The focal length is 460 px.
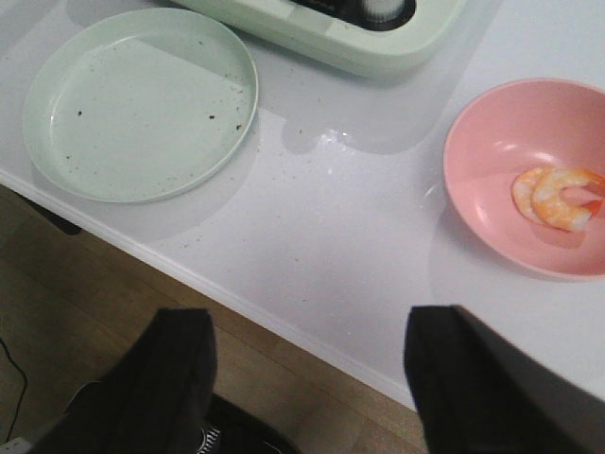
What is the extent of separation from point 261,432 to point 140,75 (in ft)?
2.715

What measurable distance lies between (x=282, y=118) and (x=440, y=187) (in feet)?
0.441

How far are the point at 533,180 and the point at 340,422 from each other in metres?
0.805

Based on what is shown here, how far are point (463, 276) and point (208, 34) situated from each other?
0.282m

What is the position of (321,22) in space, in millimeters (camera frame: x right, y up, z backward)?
(16, 137, -332)

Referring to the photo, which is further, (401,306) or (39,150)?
(39,150)

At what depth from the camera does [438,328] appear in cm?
9.9

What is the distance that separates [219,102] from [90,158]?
11.0 centimetres

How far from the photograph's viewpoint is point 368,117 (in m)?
0.369

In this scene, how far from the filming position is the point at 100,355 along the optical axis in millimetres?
1137

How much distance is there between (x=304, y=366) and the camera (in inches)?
40.51

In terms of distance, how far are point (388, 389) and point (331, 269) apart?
84 mm

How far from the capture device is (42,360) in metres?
1.142

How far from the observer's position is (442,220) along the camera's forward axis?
0.332 metres

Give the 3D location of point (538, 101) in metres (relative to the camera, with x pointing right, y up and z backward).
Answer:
(0.156, 0.075, -0.308)

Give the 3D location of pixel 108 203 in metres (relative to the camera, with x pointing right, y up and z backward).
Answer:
(-0.145, 0.009, -0.354)

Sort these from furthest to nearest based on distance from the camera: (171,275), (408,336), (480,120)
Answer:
(171,275)
(480,120)
(408,336)

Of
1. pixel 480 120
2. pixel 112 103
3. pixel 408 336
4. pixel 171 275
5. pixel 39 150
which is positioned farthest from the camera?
pixel 112 103

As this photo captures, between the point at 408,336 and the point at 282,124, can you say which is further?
the point at 282,124

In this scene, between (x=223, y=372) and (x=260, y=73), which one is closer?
(x=260, y=73)

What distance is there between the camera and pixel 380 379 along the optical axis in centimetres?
29.2

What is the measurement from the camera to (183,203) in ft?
1.144

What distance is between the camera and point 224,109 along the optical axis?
374 mm
